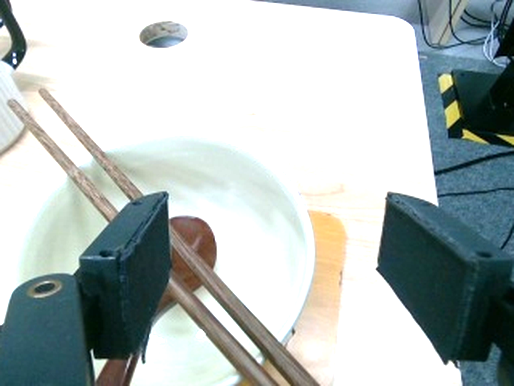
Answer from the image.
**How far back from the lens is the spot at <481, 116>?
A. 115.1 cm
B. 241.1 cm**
A

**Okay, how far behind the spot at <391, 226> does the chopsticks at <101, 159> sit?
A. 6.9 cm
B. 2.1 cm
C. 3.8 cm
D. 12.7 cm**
A

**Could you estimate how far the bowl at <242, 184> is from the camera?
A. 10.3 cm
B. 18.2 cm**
B

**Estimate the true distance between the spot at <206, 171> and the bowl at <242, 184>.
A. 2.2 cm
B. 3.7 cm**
A

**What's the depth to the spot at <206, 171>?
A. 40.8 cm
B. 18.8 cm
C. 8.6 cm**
B

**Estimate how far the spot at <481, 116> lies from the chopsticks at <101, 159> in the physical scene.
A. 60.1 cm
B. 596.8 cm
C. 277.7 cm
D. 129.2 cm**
D

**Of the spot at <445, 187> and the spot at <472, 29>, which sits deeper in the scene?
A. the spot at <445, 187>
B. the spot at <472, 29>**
B

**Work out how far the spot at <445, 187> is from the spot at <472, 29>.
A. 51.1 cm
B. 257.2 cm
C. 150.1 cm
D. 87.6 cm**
D

